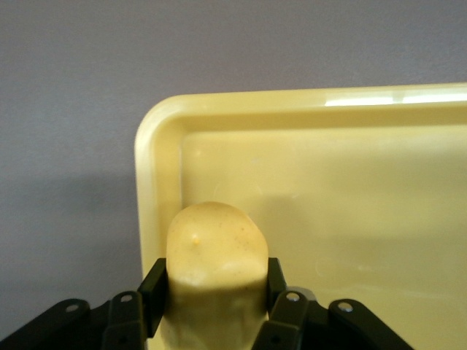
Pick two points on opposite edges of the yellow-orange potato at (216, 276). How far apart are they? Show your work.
Physical size ≈ 4.8 cm
Edge pixels: (167, 274), (267, 279)
Size in the image = √((267 − 167)² + (279 − 274)²) = 100 px
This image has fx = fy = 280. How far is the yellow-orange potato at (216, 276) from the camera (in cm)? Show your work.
Distance = focal length × physical size / size in the image = 280 × 4.8 / 100 = 13.4 cm
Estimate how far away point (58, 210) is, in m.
0.241
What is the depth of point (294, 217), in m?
0.224
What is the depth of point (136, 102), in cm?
22.6
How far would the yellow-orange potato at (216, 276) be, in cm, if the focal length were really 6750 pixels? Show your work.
Distance = focal length × physical size / size in the image = 6750 × 4.8 / 100 = 324.0 cm
